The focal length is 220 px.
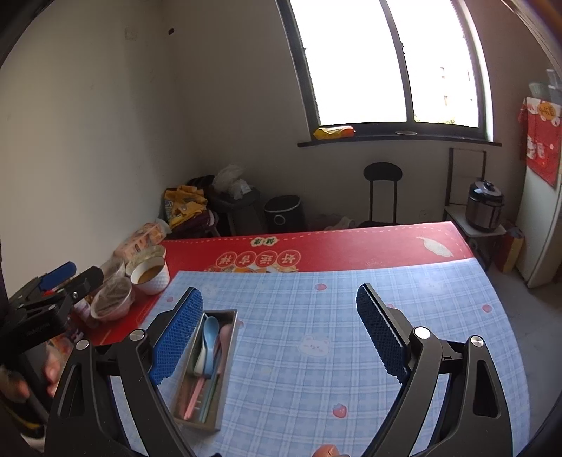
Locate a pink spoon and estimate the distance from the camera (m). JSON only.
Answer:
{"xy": [224, 334], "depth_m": 0.442}

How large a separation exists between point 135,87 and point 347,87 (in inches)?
51.92

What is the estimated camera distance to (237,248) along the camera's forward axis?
2.527 ft

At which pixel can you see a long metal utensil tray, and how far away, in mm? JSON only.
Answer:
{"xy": [226, 351], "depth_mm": 378}

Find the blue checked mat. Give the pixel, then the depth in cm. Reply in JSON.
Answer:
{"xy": [315, 316], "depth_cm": 45.8}

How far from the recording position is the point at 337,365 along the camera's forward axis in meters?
0.343

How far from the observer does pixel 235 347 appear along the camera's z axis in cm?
42.4

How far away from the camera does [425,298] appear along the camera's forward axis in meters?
0.404

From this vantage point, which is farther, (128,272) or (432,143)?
(432,143)

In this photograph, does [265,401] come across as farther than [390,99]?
No

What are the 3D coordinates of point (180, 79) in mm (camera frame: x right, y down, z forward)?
(-684, -1090, 1141)

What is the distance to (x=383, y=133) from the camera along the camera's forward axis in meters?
1.143

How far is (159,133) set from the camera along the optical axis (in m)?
1.107

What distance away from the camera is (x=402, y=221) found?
137.5 cm

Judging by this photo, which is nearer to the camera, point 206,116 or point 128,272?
point 128,272

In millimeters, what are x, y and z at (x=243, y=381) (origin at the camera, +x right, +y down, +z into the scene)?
(-66, 290, 349)

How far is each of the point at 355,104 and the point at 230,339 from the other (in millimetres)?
1451

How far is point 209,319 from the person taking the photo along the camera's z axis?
18.20 inches

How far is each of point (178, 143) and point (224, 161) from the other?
1.174 ft

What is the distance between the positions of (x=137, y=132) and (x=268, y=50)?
91.6cm
